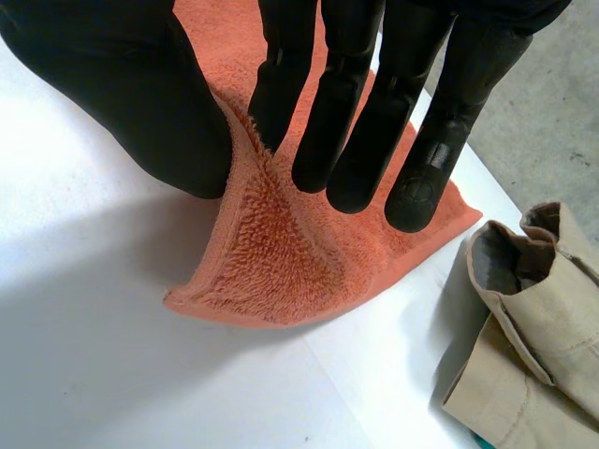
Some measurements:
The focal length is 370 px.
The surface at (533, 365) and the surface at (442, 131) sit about 0.165 metres from each other.
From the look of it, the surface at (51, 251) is 0.139 metres from the camera.
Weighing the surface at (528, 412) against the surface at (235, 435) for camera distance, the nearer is the surface at (235, 435).
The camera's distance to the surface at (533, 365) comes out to 0.202 metres.
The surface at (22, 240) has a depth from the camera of 0.135 metres.
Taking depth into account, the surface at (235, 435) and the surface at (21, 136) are 0.153 metres apart.
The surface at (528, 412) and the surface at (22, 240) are 0.253 metres apart.
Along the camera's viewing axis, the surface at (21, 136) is 0.155 metres out.
